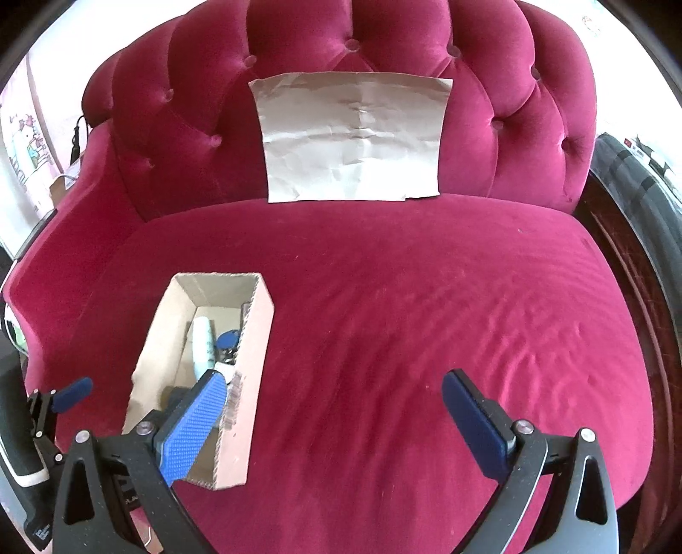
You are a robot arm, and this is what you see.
### How far off is the spot at (496, 203) from whoever took this picture? Use a full sentence.
From the lens, the spot at (496, 203) is about 40.6 cm away.

### Give me the depth of the spot at (253, 379). Use a full sentence.
From the lens, the spot at (253, 379) is about 24.7 cm away.

### What's the camera's distance to the spot at (403, 125)? Use a full sentence.
From where the picture was taken, the spot at (403, 125) is about 35.7 cm away.

### Find the depth of the spot at (327, 234). Tell me briefly.
The depth at the spot at (327, 234) is 38.6 cm.

